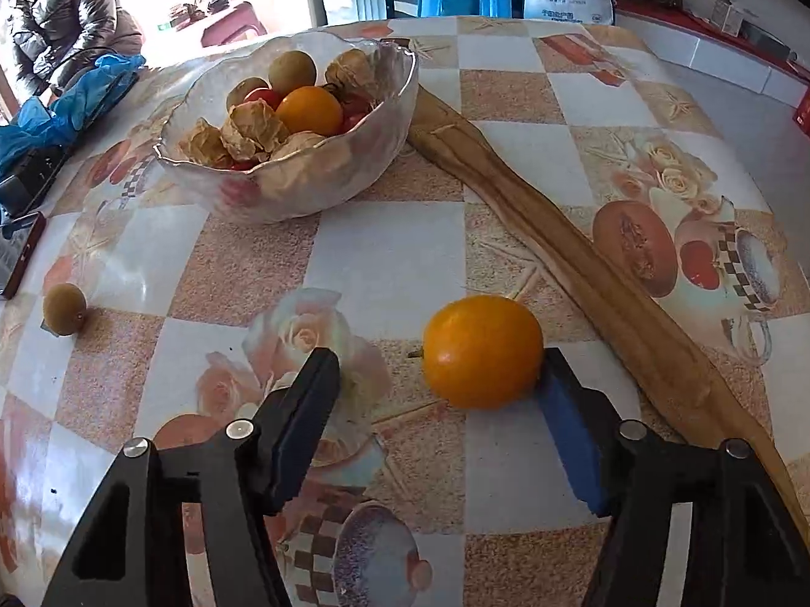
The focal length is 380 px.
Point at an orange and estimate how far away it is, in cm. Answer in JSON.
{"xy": [483, 344], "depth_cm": 9.8}
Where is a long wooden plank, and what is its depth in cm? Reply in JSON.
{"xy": [670, 369], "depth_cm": 10.8}
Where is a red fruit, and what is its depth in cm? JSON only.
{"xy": [694, 252], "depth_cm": 14.5}
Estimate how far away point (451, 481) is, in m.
0.101
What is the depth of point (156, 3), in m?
0.652
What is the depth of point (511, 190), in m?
0.161
